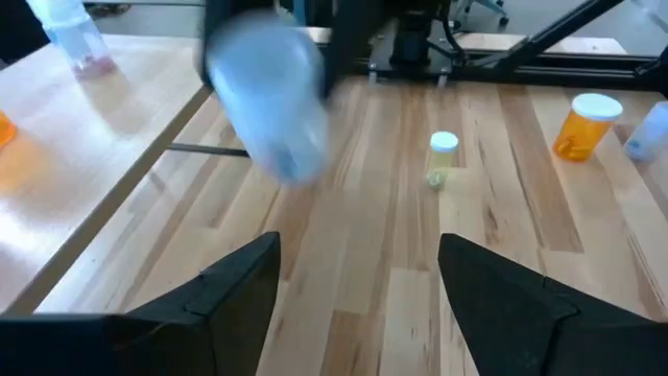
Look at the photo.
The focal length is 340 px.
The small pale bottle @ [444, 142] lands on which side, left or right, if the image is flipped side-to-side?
Left.
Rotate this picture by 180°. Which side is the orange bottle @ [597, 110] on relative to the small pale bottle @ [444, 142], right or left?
Left.
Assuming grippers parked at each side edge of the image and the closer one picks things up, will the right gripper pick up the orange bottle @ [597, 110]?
Yes.
